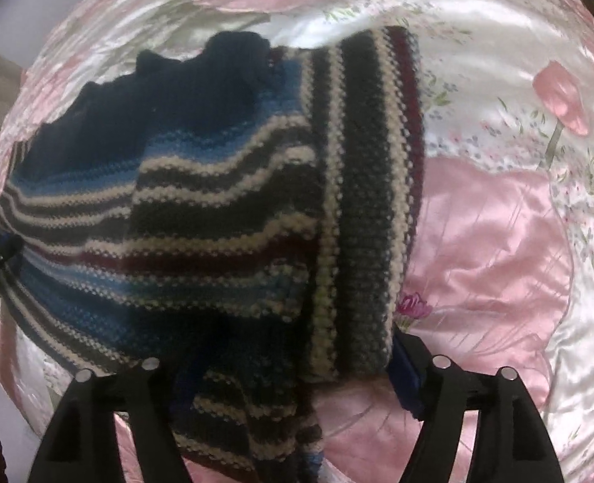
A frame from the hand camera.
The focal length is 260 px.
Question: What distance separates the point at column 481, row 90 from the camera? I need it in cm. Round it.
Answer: The camera is 10 centimeters from the point at column 481, row 90.

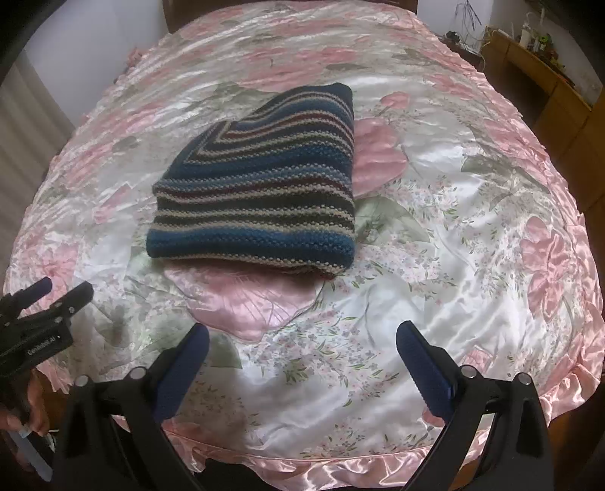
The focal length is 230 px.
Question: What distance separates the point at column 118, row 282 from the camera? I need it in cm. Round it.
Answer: The camera is 25 centimeters from the point at column 118, row 282.

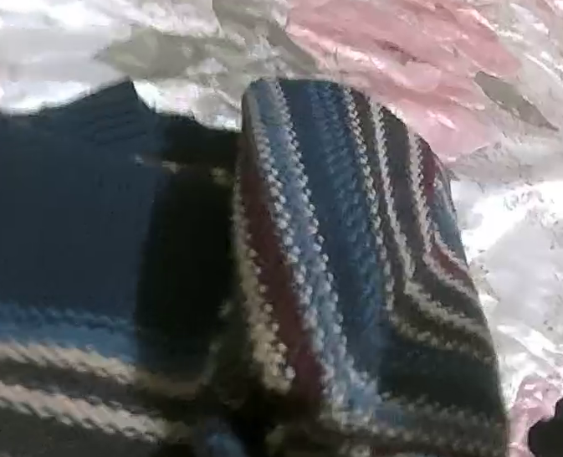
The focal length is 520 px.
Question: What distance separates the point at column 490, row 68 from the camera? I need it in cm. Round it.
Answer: The camera is 55 centimeters from the point at column 490, row 68.

